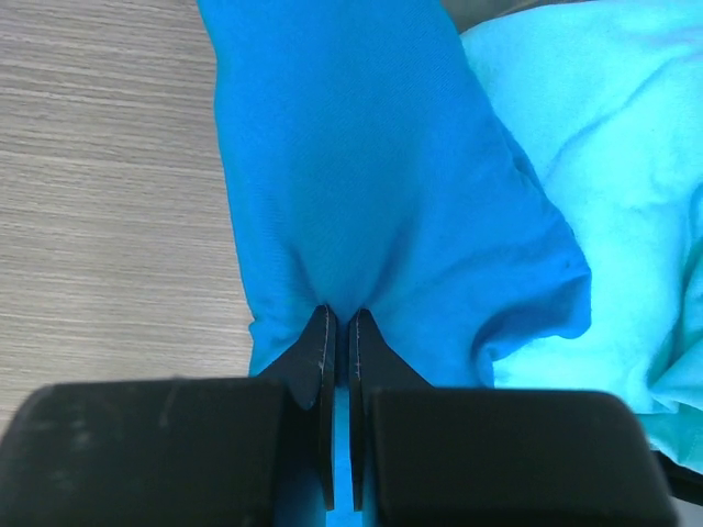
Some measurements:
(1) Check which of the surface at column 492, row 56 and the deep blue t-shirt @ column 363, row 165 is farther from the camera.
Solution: surface at column 492, row 56
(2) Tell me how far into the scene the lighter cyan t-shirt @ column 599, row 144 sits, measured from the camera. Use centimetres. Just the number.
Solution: 18.6
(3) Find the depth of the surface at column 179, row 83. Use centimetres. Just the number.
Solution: 22.6
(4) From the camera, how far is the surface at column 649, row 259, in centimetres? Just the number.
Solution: 20.7
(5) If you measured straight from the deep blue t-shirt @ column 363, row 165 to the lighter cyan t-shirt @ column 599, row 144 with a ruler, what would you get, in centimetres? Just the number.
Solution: 11.2
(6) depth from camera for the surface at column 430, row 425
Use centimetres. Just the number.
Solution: 3.7
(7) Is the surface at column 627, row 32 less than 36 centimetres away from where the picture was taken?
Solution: yes
